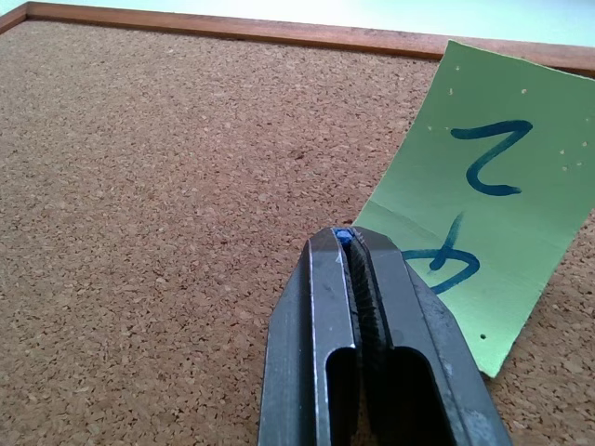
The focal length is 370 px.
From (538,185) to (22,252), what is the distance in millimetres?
159

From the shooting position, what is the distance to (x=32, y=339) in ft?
0.337

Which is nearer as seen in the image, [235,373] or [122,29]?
[235,373]

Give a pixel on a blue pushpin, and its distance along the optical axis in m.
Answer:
[344,236], 0.095 m

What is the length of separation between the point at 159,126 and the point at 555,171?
5.64 inches

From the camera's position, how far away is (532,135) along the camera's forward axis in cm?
9.2

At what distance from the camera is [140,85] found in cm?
18.1

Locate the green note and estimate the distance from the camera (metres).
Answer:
(483,195), 0.098 metres

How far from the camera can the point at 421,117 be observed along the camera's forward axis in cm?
10.5

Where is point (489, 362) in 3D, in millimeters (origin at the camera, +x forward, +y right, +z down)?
(86, 47, 33)

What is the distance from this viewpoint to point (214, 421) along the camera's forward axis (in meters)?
0.085

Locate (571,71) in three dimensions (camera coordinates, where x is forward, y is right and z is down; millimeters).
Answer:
(148, 114, -62)

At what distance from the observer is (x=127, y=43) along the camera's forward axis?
21.2 centimetres

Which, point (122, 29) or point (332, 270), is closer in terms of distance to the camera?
point (332, 270)

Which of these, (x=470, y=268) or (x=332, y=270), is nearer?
(x=332, y=270)

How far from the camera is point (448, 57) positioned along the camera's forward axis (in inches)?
3.97

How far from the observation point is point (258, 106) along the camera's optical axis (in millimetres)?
158

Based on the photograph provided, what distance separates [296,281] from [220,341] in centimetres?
3.4

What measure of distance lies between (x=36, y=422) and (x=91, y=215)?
0.067m
